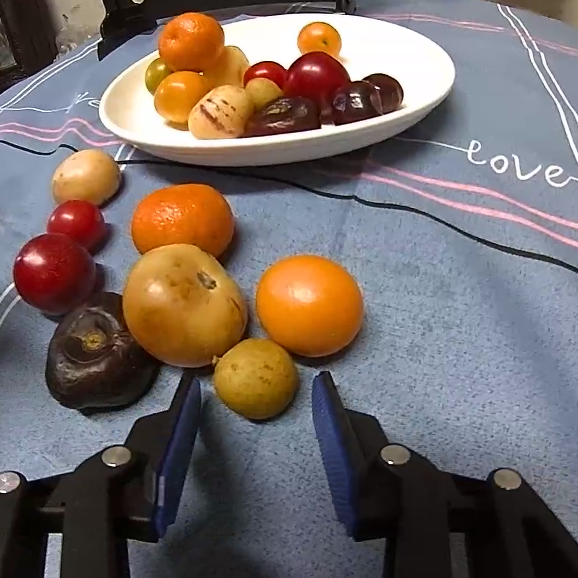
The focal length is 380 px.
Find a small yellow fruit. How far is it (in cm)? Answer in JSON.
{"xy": [256, 381], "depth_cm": 11.3}
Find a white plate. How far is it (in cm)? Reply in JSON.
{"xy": [374, 45], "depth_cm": 26.6}
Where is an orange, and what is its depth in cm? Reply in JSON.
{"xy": [309, 302], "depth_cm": 11.8}
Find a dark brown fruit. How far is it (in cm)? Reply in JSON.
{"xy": [98, 367], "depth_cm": 12.4}
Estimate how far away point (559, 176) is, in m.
0.16
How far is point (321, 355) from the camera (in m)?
0.12
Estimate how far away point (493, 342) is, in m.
0.12
